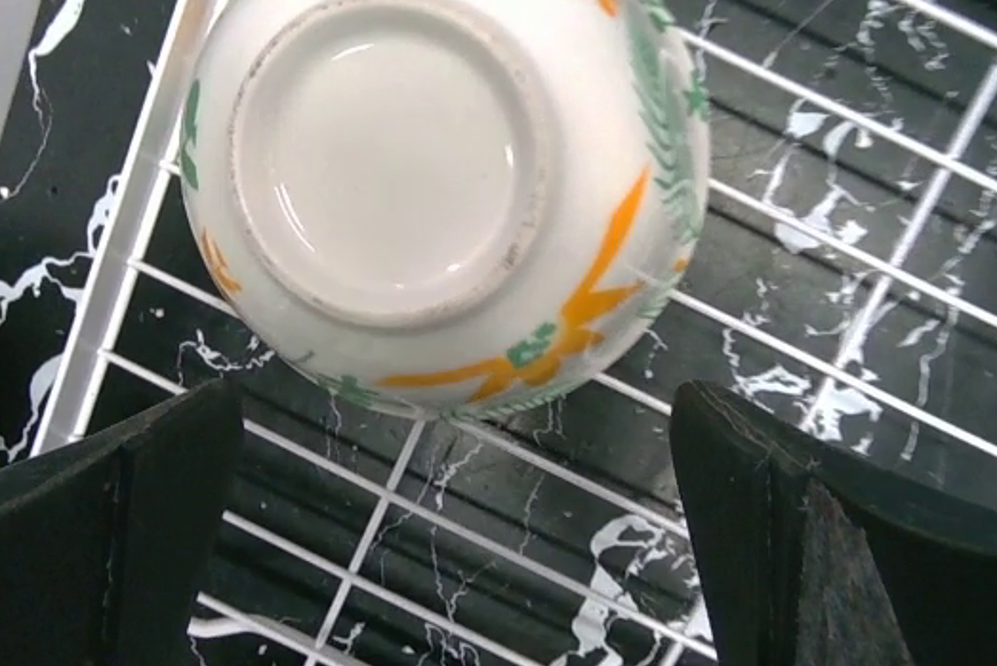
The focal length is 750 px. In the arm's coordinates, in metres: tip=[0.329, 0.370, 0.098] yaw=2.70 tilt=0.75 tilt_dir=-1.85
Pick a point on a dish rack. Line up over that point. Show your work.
Dish rack: pixel (811, 373)
Where the gripper would land: (456, 393)
Offset right in the picture ≈ 0.091 m
Offset up in the picture ≈ -0.011 m (measured parallel to the ground, though from here the point appears above the landing spot)
Picture right, in the arm's axes = (cos(yaw), sin(yaw)) = (cos(2.70), sin(2.70)) = (-0.904, 0.427)
Picture up, in the arm's axes = (-sin(yaw), cos(yaw)) = (-0.427, -0.904)
Move = offset right × picture right + offset up × picture up = 0.091 × (-0.904, 0.427) + (-0.011) × (-0.427, -0.904) = (-0.078, 0.049) m
Goal = tip + move = (0.329, 0.370) + (-0.078, 0.049) = (0.251, 0.419) m
Length of the move = √((-0.078)² + 0.049²) = 0.092 m
Lined up already (within 0.02 m)? 0.092 ≥ 0.02, so no
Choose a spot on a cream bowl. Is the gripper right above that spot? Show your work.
Cream bowl: pixel (443, 149)
Where the gripper would land: (456, 393)
Offset right in the picture ≈ 0.001 m
Offset up in the picture ≈ 0.046 m
Picture right, in the arm's axes = (cos(yaw), sin(yaw)) = (cos(2.70), sin(2.70)) = (-0.904, 0.427)
Picture up, in the arm's axes = (-sin(yaw), cos(yaw)) = (-0.427, -0.904)
Move = offset right × picture right + offset up × picture up = 0.001 × (-0.904, 0.427) + 0.046 × (-0.427, -0.904) = (-0.021, -0.041) m
Goal = tip + move = (0.329, 0.370) + (-0.021, -0.041) = (0.308, 0.329) m
Length of the move = √((-0.021)² + (-0.041)²) = 0.046 m
Lined up (within 0.02 m)? 0.046 ≥ 0.02, so no
